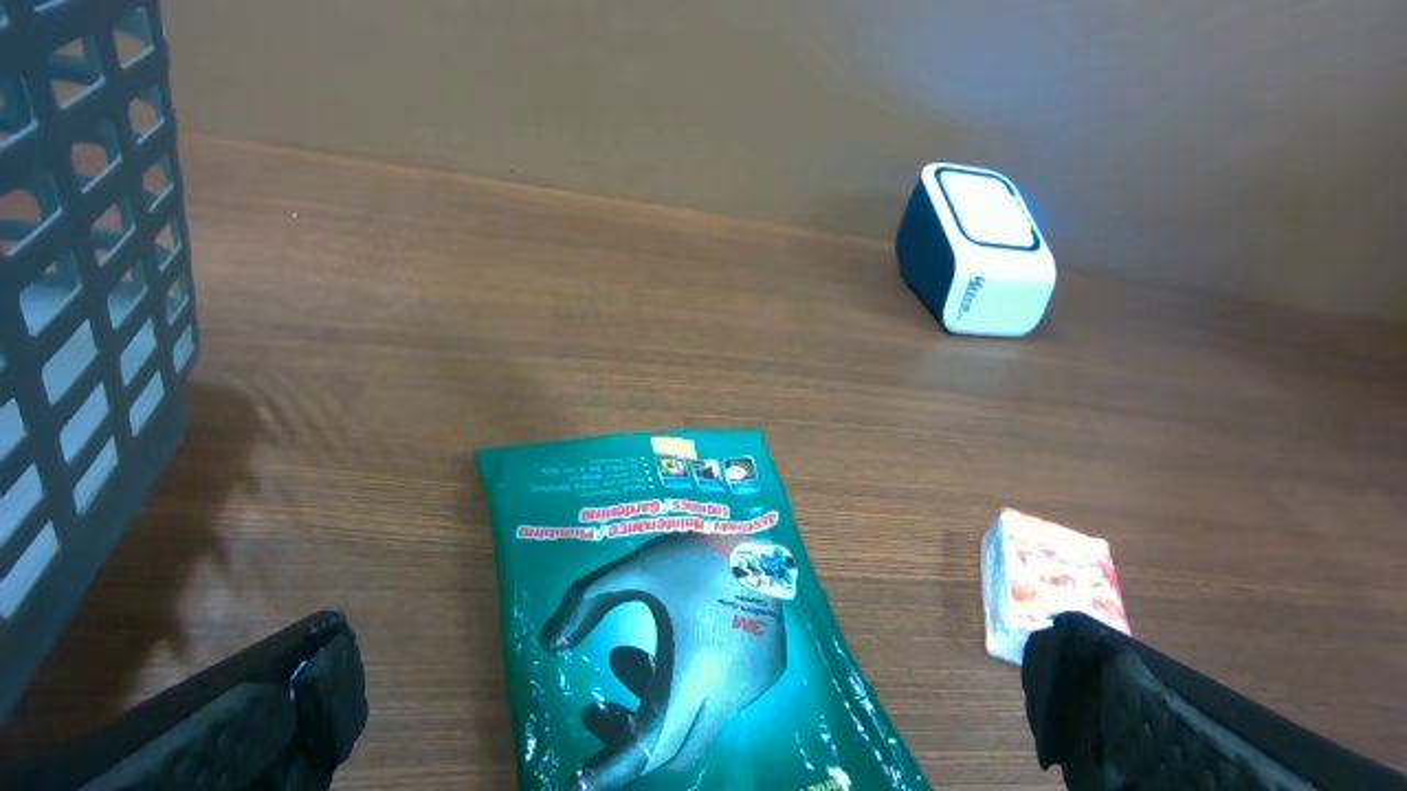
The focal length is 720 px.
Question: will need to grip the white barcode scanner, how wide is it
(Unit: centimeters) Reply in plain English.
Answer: Around 11.1 cm, I'd say.

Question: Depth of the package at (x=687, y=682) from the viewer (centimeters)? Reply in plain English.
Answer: 24.7 cm, roughly.

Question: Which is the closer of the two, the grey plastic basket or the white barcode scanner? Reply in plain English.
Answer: The grey plastic basket, I think.

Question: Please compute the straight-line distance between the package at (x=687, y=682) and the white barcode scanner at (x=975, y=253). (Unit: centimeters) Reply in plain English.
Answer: They're about 38.2 cm apart.

